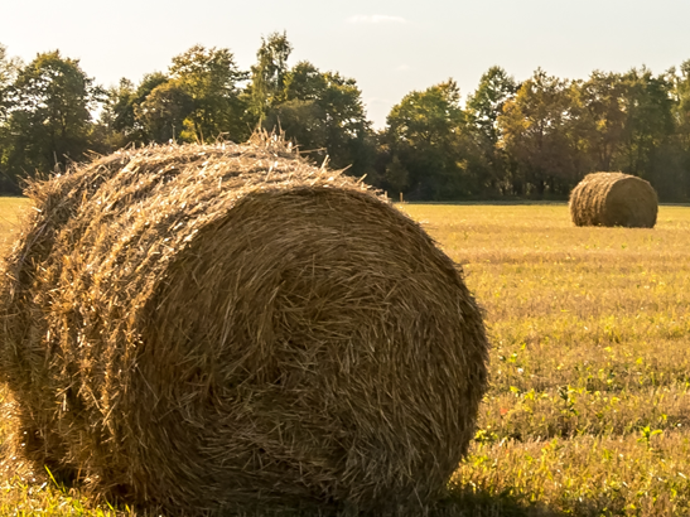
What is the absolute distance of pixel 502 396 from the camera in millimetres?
7267

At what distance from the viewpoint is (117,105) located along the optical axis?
258ft

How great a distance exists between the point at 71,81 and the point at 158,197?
74.3 meters

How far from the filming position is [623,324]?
1039cm

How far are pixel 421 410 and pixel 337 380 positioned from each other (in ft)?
1.61

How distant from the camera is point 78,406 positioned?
5291mm

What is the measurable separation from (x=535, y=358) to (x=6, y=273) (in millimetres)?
4483

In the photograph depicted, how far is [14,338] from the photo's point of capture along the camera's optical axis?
5625 mm

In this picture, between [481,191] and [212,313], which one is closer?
[212,313]

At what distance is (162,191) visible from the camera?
5.45 meters

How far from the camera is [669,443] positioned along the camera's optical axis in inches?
240

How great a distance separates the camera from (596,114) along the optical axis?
75653 millimetres

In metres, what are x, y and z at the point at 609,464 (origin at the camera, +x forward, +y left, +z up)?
(5.64, -1.46, -1.14)

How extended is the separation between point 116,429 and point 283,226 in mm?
1259

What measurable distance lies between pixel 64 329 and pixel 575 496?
268 cm

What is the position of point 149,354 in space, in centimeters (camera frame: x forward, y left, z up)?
(486, 90, -45)

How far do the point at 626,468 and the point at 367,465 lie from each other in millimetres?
1480

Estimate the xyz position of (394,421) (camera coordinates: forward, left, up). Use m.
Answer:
(5.24, -0.25, -0.83)

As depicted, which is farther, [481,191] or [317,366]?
[481,191]

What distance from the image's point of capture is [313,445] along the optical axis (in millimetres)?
5113

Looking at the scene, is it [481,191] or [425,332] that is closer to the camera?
[425,332]
